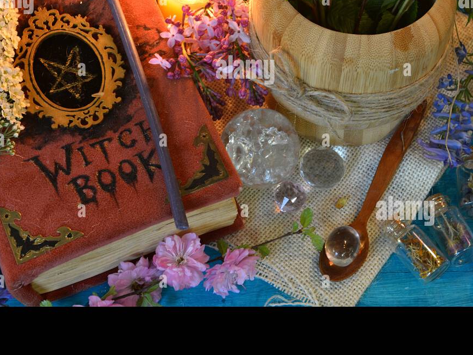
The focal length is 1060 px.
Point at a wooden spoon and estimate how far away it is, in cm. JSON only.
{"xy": [376, 192], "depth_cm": 71.5}
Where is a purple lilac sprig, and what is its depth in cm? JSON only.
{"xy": [213, 51], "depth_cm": 69.6}
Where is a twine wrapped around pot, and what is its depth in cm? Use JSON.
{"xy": [347, 63], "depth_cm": 62.4}
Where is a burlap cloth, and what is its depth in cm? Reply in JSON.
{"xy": [353, 185], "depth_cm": 72.5}
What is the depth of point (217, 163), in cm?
67.2
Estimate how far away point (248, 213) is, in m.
0.719
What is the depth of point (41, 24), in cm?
70.6
